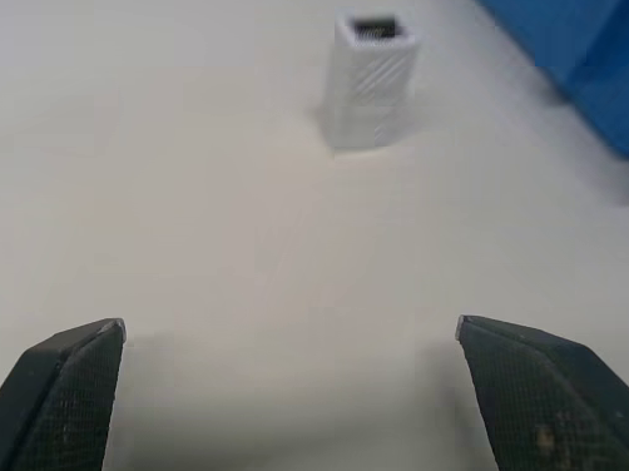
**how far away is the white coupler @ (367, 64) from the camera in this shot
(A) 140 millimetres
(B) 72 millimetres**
(A)

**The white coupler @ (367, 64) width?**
24 millimetres

